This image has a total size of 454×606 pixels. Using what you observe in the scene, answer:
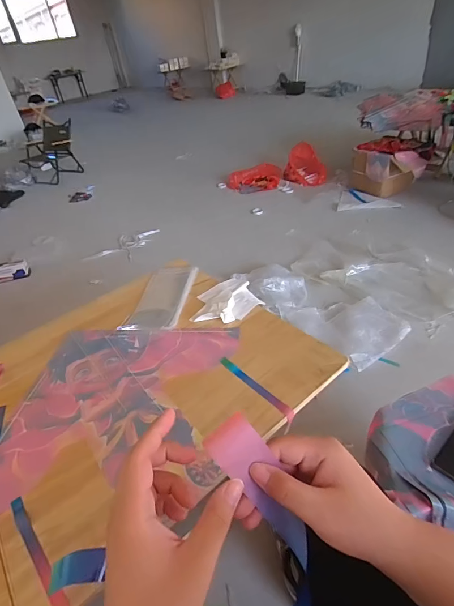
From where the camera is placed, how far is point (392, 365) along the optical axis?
1.46 metres

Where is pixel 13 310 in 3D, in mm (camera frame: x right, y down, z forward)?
(-1220, 44, 2033)

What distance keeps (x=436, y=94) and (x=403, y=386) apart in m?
1.85

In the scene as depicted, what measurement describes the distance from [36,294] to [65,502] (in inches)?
69.05

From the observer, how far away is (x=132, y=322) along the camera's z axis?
1.07 metres

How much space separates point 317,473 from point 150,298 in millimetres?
916

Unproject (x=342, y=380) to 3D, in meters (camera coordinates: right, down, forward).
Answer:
(0.472, 0.317, 1.459)

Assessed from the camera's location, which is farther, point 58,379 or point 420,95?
point 420,95

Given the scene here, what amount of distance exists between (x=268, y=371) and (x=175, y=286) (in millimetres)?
455

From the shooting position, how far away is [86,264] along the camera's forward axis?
7.491ft

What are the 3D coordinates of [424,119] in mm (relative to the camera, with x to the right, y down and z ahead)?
(1151, -1069, 2078)

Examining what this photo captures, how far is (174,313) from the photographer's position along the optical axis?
1.06 meters

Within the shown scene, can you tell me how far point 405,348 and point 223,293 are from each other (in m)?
0.89

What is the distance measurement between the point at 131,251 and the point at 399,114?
1882 millimetres

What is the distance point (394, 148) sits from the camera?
223.6 centimetres

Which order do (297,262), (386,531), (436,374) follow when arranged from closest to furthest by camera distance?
(386,531) < (436,374) < (297,262)

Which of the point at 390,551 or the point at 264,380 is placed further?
the point at 264,380

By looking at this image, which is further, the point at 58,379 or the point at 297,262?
the point at 297,262

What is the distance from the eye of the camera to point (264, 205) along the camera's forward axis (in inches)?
112.17

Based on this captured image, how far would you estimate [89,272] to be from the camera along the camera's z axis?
222.9cm

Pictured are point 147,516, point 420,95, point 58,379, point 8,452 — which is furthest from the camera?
point 420,95

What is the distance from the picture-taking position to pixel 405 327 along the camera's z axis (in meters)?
1.52

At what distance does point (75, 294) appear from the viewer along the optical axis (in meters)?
2.10
